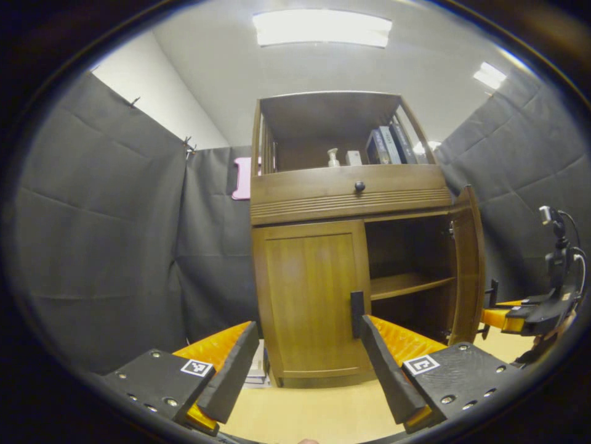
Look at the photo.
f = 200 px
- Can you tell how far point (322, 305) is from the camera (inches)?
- 16.8 inches
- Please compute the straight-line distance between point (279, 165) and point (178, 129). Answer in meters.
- 1.356 meters
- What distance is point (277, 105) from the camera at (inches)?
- 28.7 inches
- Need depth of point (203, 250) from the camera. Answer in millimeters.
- 1052 millimeters
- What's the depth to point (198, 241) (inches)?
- 41.9 inches
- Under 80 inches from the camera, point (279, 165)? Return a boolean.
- true
